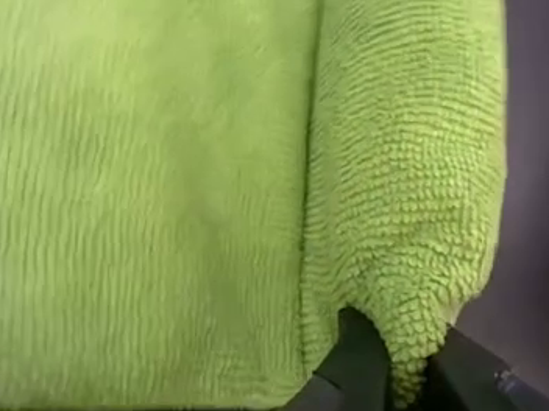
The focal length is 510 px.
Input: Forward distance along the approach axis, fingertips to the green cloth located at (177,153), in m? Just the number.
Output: 0.027
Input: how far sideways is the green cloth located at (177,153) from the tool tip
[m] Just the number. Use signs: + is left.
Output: 0.052
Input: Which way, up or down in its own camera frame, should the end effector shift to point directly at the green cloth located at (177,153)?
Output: up
